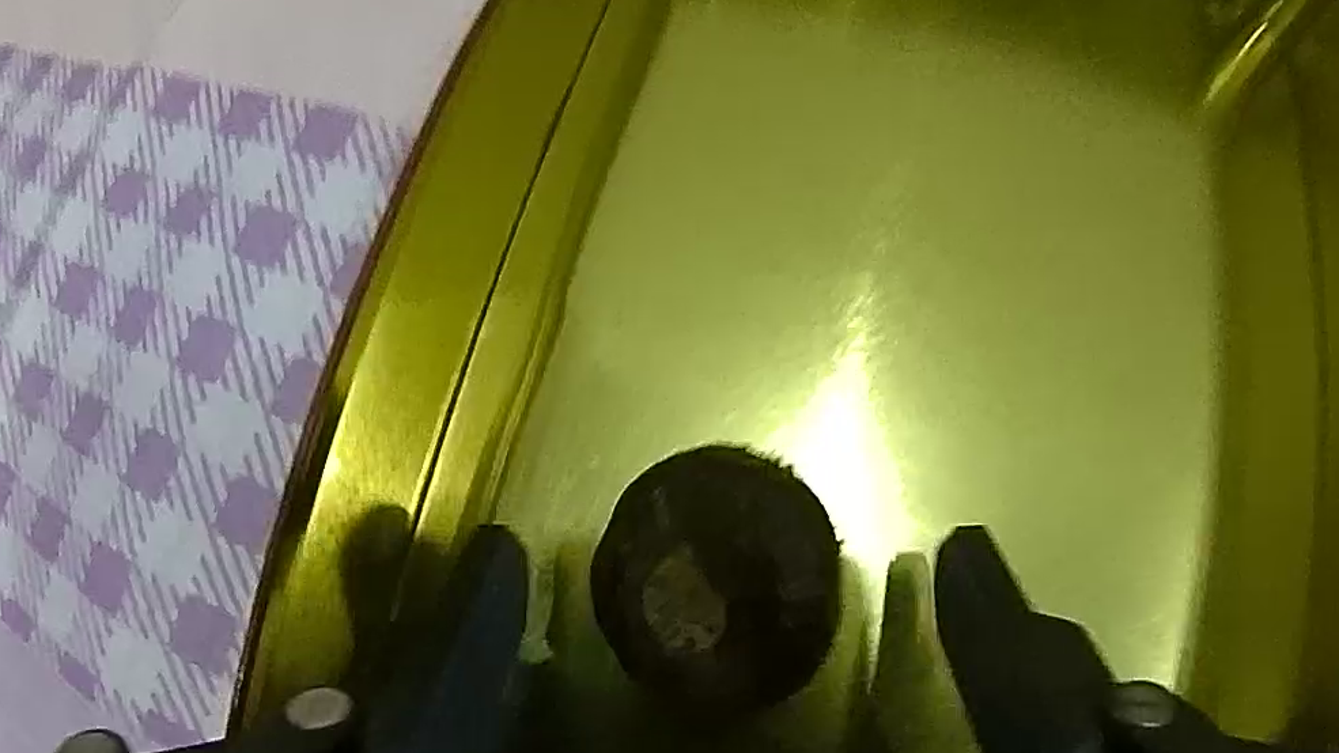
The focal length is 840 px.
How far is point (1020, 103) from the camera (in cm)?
17.0
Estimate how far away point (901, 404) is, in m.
0.15
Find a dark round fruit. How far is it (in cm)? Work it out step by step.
Pixel: (711, 578)
Endpoints: (653, 692), (787, 470)
Size in the image = √((787 - 653)² + (692 - 470)²) = 259 px
Real size ≈ 3.7 cm
Distance from the camera = focal length · real size / size in the image = 840 · 3.7 / 259 = 12.0 cm
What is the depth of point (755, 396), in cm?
14.7
